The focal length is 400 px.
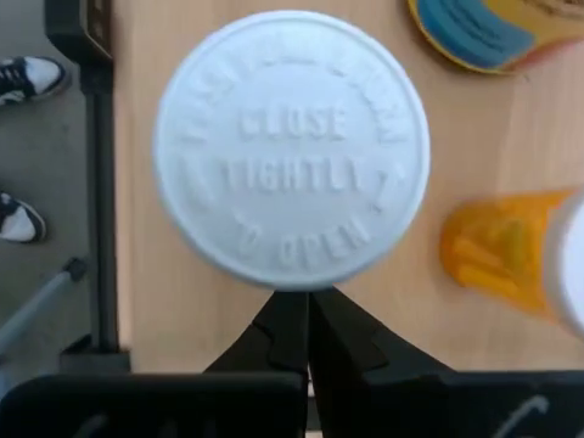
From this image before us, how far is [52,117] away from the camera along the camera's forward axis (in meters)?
0.972

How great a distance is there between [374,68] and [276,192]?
0.033 m

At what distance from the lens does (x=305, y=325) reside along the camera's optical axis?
0.245ft

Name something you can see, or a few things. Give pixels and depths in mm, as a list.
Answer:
- large amber bottle (505, 24): 122 mm
- white-capped bottle (292, 145): 81 mm
- white cap (566, 254): 94 mm

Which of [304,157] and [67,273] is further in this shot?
[67,273]

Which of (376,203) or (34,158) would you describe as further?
(34,158)

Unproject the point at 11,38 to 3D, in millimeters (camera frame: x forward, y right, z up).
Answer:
(967, -721, 465)

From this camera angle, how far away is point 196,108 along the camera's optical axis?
79mm

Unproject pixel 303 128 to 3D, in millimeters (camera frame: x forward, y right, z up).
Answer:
(81, 2, 19)

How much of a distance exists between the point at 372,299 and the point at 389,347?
3.44 inches

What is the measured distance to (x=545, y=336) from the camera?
15.8 centimetres

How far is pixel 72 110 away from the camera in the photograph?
97.8cm

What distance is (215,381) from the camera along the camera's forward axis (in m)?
0.034

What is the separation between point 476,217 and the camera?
0.457ft

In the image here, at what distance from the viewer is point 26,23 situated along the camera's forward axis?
97.3cm

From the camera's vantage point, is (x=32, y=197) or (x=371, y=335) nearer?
(x=371, y=335)

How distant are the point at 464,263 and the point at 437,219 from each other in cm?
2.1

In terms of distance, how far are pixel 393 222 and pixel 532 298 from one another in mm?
52
